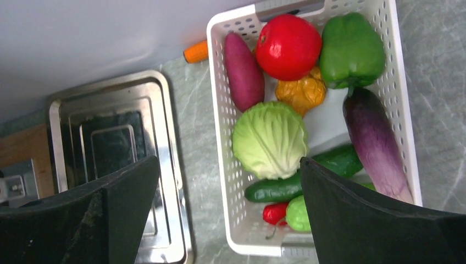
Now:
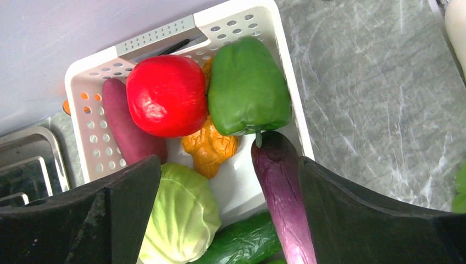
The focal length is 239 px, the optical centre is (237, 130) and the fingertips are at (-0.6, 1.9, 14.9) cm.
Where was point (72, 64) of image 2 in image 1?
[216, 14]
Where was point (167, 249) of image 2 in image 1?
[279, 157]
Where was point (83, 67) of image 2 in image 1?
[223, 18]
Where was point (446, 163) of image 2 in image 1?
out of view
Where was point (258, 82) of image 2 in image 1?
[366, 43]
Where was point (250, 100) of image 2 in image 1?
[359, 55]
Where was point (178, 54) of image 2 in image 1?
[301, 17]
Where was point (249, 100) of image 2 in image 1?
[358, 55]
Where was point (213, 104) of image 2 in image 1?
[327, 56]
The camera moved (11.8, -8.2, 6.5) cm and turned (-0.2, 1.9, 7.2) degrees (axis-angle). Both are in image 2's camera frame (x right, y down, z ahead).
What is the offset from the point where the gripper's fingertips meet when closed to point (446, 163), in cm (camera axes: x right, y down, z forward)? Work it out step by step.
Match in image 1: out of view, so can't triangulate
Depth by eye ≈ 22.0 cm
Right of the camera ≈ 19.5 cm
Down from the camera ≈ 3.0 cm
From the fingertips = (right, down, depth) − fingertips = (19.5, 3.0, 22.0) − (-0.6, 1.9, 14.9) = (20.1, 1.1, 7.1) cm
Between the fingers? no
